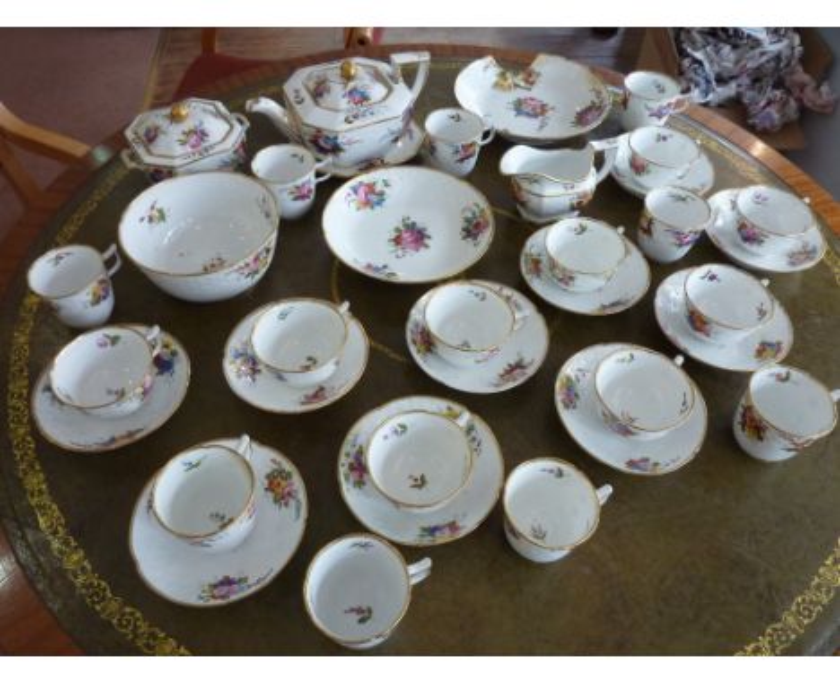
distance camera the cup and saucer pair near (x=234, y=535)
(a) 0.766 m (b) 1.437 m
a
How much farther off is the round serving bowl near (x=201, y=234) than the saucer near (x=234, y=563)?
(a) 0.348 m (b) 0.203 m (c) 0.598 m (d) 0.118 m
b
When you look at this picture and think about how far things are from the camera, which would you say is nearer, the teacup near (x=359, y=590) or the surface at (x=13, y=346)?
(a) the surface at (x=13, y=346) (b) the teacup near (x=359, y=590)
b
